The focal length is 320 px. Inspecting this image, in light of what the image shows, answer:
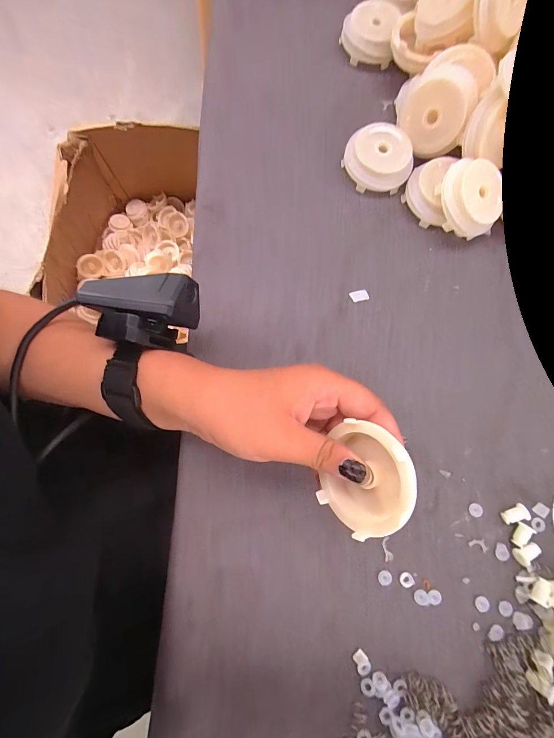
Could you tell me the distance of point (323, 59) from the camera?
31.0 cm

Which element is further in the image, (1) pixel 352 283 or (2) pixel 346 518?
(1) pixel 352 283

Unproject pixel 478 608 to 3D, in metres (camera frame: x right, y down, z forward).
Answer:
(0.138, 0.165, 0.219)

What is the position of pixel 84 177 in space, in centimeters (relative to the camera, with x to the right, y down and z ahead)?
(-42.9, -42.8, 71.0)

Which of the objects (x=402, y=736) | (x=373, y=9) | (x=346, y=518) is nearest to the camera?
(x=346, y=518)

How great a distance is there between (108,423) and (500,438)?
318 millimetres

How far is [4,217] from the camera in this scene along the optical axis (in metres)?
1.08

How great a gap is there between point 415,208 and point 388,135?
6.1 centimetres

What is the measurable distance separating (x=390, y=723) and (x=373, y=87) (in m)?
0.50

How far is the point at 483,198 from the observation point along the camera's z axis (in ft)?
0.81

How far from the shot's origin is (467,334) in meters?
0.26

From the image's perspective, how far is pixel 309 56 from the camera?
309mm

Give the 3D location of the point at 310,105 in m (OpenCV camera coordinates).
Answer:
(0.031, -0.244, 0.296)

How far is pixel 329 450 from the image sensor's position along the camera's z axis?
0.17 m

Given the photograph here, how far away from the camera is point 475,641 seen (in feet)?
0.71

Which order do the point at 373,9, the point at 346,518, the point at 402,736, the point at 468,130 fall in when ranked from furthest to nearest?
the point at 373,9 > the point at 468,130 > the point at 402,736 > the point at 346,518

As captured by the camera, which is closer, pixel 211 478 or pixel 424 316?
pixel 211 478

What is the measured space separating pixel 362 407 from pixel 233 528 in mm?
131

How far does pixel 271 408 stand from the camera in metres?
0.17

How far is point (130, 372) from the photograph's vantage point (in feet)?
0.63

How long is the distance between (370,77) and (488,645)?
466 millimetres

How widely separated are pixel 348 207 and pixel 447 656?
0.34 m
